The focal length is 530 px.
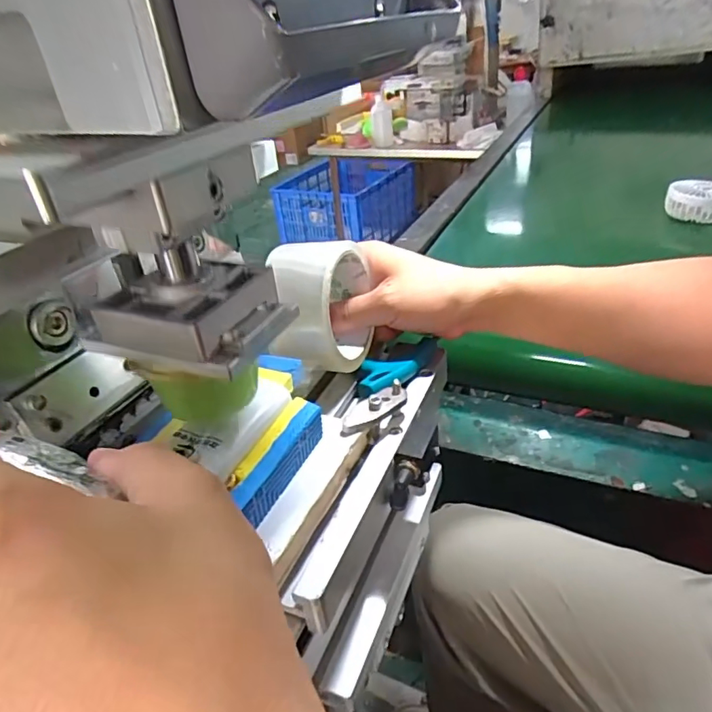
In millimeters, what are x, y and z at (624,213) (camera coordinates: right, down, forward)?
(902, -479, 1770)

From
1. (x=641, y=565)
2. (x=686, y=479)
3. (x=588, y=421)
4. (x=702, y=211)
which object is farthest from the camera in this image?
(x=702, y=211)

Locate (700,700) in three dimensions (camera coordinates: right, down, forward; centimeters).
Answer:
(24.8, 24.8, 38.0)

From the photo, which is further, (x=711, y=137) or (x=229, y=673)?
(x=711, y=137)

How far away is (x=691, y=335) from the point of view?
379 millimetres

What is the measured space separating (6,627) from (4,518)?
2.6 cm

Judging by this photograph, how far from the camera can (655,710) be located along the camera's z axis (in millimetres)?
390

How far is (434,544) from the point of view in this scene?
473mm

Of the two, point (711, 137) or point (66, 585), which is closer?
point (66, 585)

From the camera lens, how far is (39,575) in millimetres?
134

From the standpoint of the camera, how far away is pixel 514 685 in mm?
453

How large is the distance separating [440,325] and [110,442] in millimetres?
240

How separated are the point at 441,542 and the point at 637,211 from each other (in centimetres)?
168.6

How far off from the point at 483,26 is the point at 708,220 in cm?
132.4

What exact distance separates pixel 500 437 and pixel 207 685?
570 mm

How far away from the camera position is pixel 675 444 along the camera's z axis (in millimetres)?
610

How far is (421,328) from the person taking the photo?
402mm

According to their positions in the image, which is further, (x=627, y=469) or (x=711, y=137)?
(x=711, y=137)

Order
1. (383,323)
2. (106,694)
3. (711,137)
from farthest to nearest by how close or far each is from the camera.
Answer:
(711,137) → (383,323) → (106,694)

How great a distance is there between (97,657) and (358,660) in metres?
0.224

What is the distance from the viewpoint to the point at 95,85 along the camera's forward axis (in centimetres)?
14.5

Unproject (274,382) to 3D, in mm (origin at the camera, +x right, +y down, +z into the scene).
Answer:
(-50, 16, 326)

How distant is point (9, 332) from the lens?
0.268m
